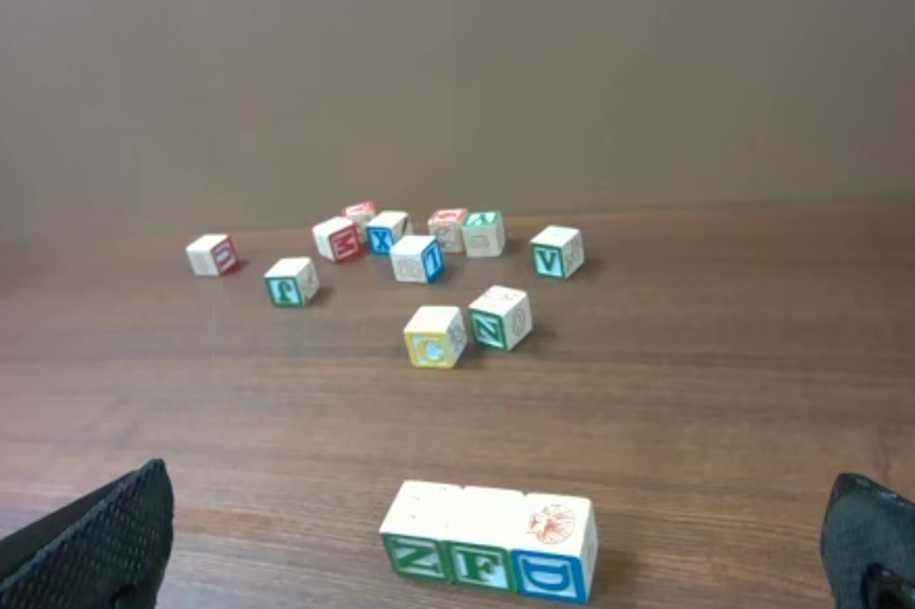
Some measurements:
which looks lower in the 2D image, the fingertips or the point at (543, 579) The point at (543, 579)
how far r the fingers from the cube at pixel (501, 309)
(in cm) About 35.1cm
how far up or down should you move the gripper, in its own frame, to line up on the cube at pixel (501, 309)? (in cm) 14.5cm down
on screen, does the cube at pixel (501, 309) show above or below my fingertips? Above
